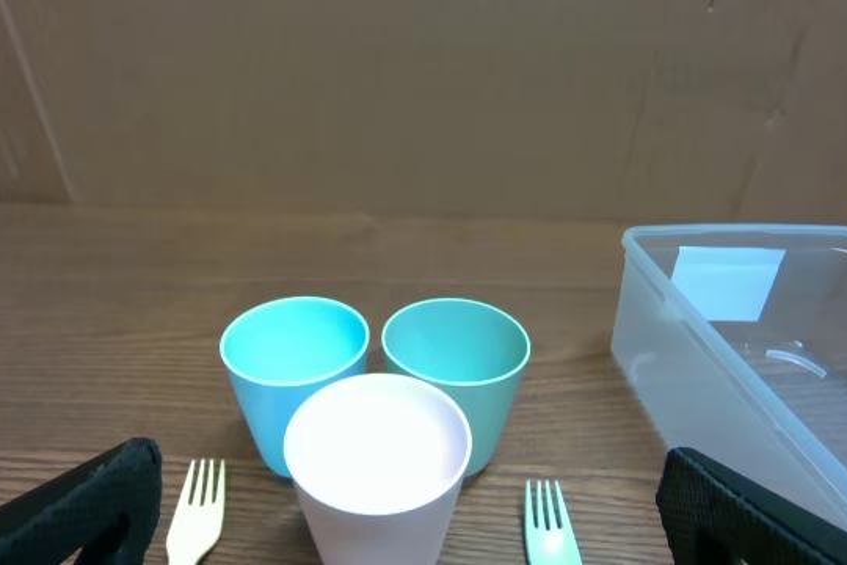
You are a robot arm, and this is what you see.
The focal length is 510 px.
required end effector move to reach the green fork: 69 mm right, 158 mm down and 103 mm forward.
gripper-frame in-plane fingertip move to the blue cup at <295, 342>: 70 mm left and 92 mm down.
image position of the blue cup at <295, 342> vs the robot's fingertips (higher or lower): Higher.
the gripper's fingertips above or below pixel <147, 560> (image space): Above.
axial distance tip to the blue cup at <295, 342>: 184 mm.
